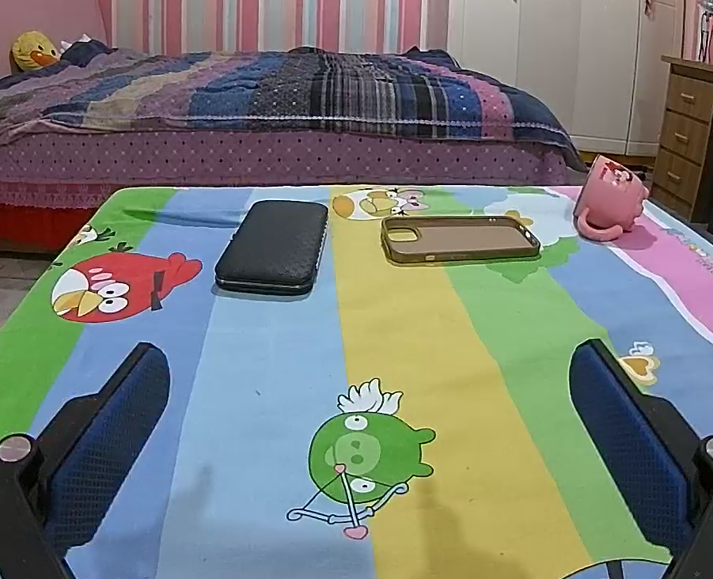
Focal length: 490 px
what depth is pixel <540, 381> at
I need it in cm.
Estimated at 29.6 centimeters.
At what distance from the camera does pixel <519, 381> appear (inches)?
It's about 11.7 inches away.
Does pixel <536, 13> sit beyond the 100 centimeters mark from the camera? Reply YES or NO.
YES
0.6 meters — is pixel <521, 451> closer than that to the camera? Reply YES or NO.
YES
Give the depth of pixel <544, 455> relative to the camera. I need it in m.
Close to 0.243 meters.
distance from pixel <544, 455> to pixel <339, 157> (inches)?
approx 40.5 inches
